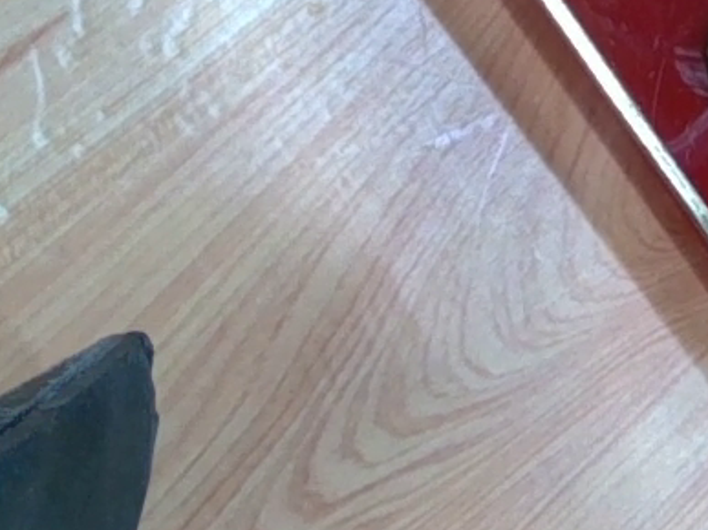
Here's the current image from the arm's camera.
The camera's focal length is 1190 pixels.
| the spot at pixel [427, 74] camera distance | 8 in. |
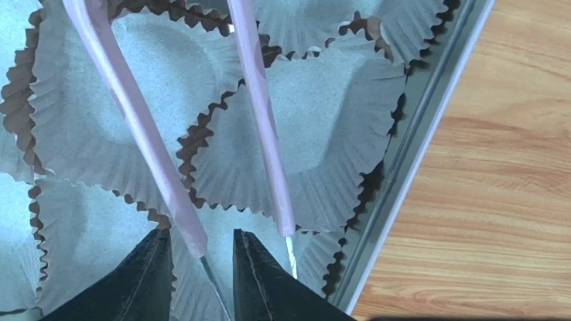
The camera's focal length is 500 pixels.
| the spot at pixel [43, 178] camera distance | 6 in. |
